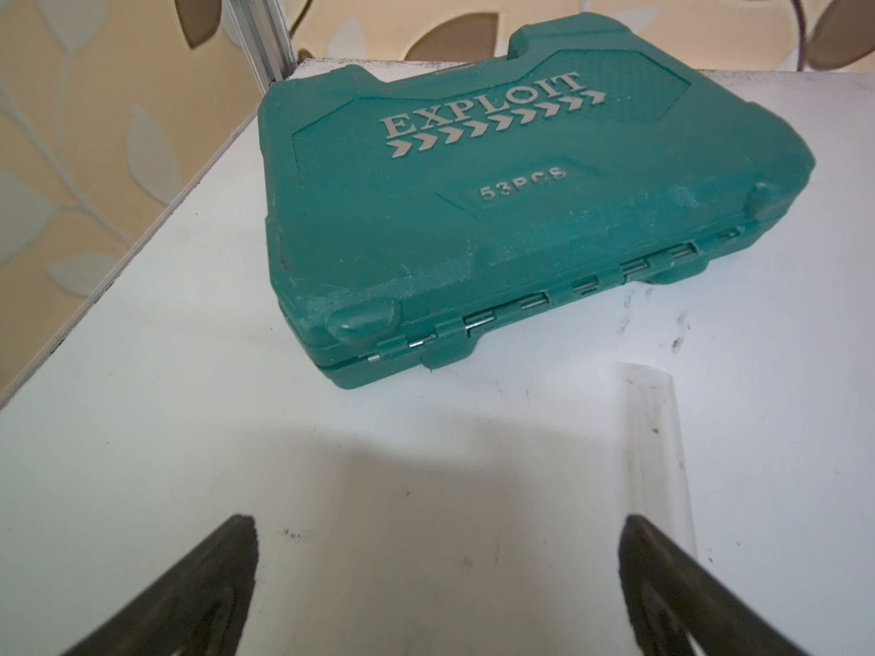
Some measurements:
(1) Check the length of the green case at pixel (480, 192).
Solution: approx. 23.3 cm
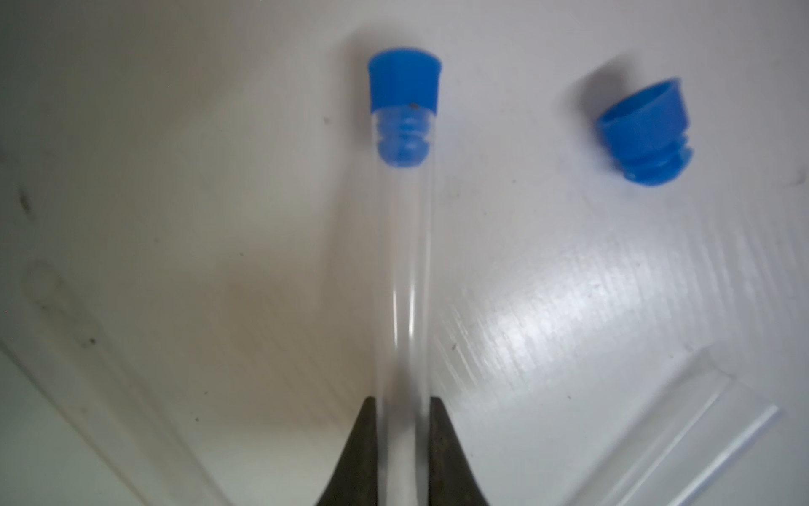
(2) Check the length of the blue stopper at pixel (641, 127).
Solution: approx. 2.1 cm
